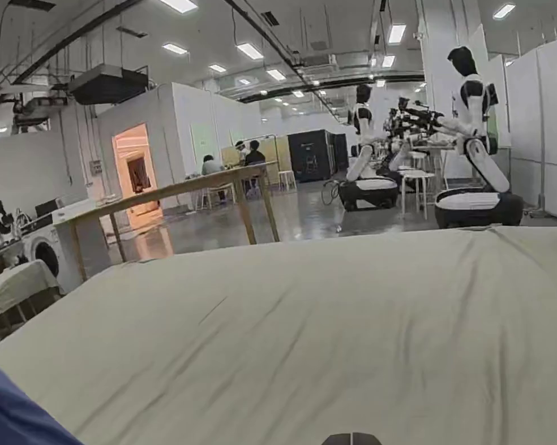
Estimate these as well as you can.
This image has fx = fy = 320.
Relative to the camera, point (x=390, y=230) sits at a depth of 2.83 m.
Looking through the camera, point (x=480, y=115) is about 1.98 m away.
The distance of point (x=462, y=105) from point (x=342, y=194) is about 1.91 m.
